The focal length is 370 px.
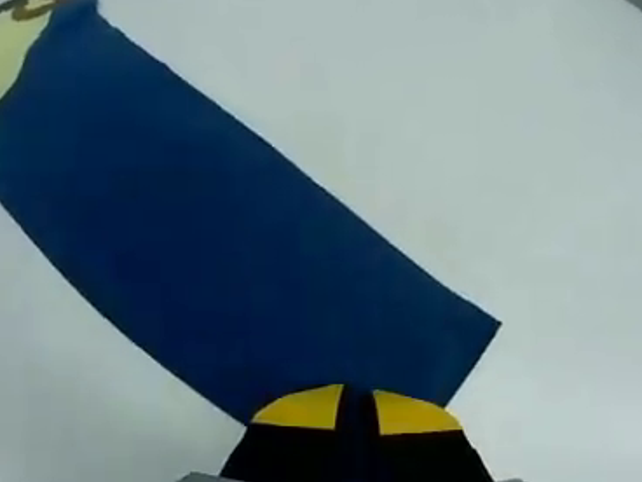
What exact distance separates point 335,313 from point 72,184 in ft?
0.468

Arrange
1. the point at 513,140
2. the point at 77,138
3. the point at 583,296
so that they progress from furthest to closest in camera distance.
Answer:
the point at 513,140
the point at 77,138
the point at 583,296

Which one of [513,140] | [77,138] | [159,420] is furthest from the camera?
[513,140]

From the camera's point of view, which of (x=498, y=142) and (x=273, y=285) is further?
(x=498, y=142)

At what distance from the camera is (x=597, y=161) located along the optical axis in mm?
193

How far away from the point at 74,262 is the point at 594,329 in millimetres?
240

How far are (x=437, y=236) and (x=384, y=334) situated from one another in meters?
0.052

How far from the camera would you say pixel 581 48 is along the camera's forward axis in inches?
10.94

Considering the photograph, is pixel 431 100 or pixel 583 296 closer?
pixel 583 296

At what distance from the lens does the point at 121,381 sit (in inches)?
4.67

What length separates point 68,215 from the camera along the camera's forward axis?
0.146 metres

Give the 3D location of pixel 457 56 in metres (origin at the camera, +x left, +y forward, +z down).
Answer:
(-0.096, 0.228, -0.131)

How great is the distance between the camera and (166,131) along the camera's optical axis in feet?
0.566

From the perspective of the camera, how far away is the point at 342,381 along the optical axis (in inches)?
4.86

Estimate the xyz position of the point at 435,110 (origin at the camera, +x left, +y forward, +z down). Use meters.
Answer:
(-0.065, 0.196, -0.074)

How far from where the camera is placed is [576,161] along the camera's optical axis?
190 mm

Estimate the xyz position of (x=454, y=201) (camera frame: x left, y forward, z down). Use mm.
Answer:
(-63, 166, -18)

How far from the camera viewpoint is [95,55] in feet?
0.668

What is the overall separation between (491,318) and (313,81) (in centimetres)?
15.7

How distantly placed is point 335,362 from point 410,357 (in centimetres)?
2.8

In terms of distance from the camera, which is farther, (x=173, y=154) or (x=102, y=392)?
(x=173, y=154)

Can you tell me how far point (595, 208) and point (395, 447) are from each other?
18.6cm

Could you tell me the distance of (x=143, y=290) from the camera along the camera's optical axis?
0.442 ft
